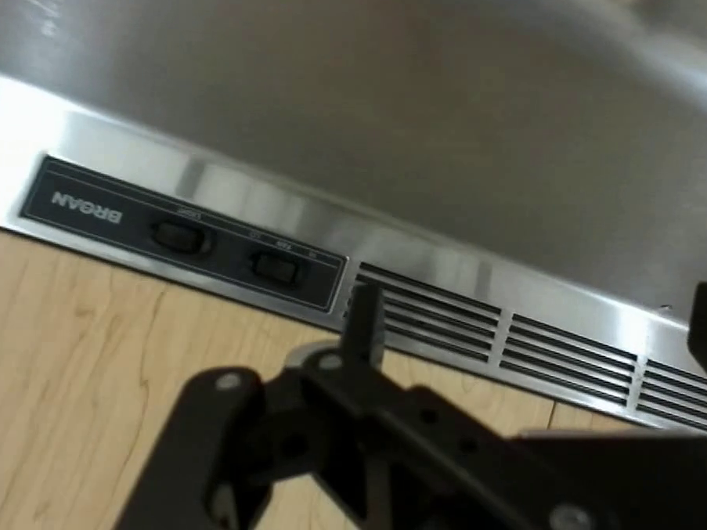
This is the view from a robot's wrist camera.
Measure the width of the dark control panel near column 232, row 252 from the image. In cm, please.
3.1 cm

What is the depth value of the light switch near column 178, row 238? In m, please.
Estimated at 0.276 m.

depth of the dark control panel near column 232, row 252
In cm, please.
28.4 cm from the camera.

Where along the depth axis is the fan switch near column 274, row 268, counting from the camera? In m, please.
The camera is 0.285 m from the fan switch near column 274, row 268.

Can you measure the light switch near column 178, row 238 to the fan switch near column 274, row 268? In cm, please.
It comes to 4.7 cm.

